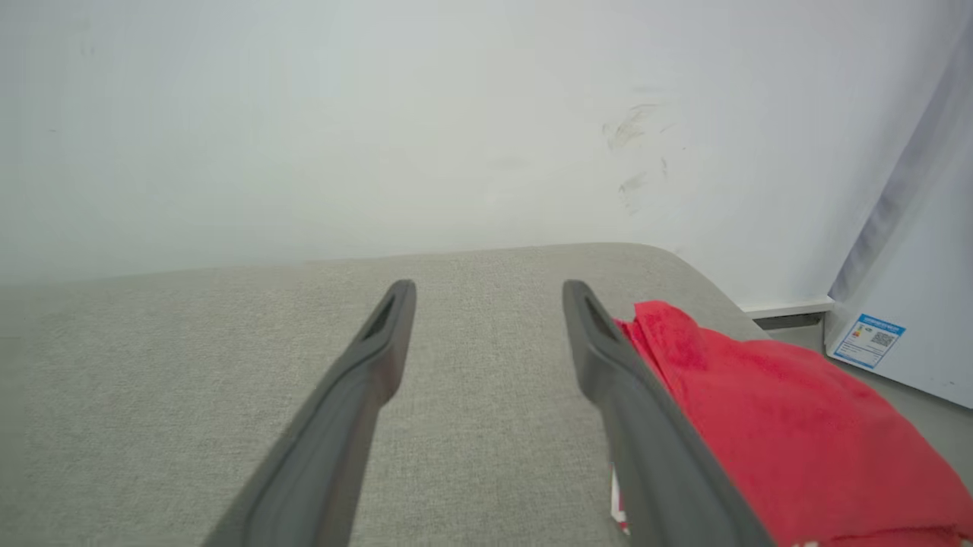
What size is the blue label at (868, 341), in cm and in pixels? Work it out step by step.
Physical size ≈ 10.7 cm
Opposite edges: (852, 363), (884, 321)
Size in the image = √((884 - 852)² + (363 - 321)²) = 53 px
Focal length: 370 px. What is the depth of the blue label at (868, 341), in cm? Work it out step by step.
Depth = focal length · physical size / size in the image = 370 · 10.7 / 53 = 74.7 cm
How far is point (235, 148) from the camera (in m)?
0.532
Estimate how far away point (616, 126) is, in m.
0.564
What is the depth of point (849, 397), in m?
0.223
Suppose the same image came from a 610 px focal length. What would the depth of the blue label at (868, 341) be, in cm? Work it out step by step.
Depth = focal length · physical size / size in the image = 610 · 10.7 / 53 = 123.2 cm
